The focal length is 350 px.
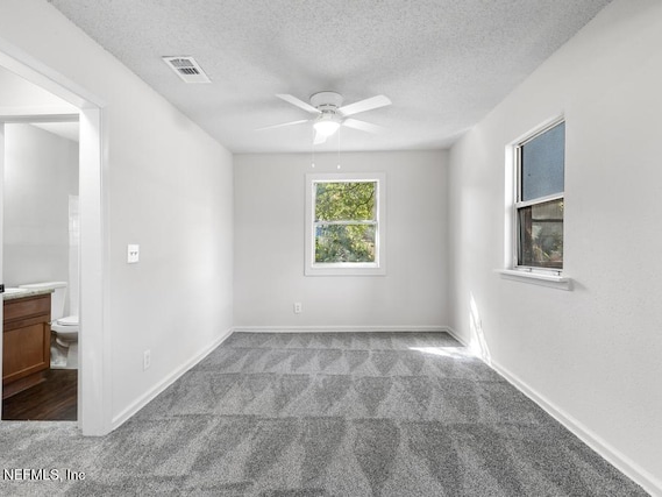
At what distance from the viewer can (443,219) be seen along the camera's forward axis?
4.78 meters

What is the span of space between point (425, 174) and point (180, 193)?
3.13 meters

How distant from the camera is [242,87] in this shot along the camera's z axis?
2765 mm

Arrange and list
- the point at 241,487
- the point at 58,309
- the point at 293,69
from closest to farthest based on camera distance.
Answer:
the point at 241,487 → the point at 293,69 → the point at 58,309

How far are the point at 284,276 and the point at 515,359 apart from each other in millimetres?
2960

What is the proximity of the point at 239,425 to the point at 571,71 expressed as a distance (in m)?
3.05

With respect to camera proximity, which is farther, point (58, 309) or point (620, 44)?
point (58, 309)

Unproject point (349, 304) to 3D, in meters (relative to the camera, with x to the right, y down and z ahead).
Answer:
(0.26, 0.77, 4.82)

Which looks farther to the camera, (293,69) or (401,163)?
(401,163)

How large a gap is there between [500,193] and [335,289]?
2.45m

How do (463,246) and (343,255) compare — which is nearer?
(463,246)

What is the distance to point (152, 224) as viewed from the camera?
8.99 feet

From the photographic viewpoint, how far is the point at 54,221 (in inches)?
152

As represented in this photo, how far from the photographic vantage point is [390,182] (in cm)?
479

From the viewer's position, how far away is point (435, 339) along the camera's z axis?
4.38 meters

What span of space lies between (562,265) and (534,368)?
0.79 m

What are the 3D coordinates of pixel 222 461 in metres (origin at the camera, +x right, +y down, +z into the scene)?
(-0.58, 1.14, 1.87)

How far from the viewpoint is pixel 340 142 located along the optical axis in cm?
435

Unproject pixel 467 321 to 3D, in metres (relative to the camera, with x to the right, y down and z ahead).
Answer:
(1.56, 0.84, 4.03)

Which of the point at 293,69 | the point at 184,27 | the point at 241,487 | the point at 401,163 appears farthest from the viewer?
the point at 401,163

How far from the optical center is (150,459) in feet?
6.21

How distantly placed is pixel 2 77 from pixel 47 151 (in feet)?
5.80

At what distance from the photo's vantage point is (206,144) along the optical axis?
3875 millimetres
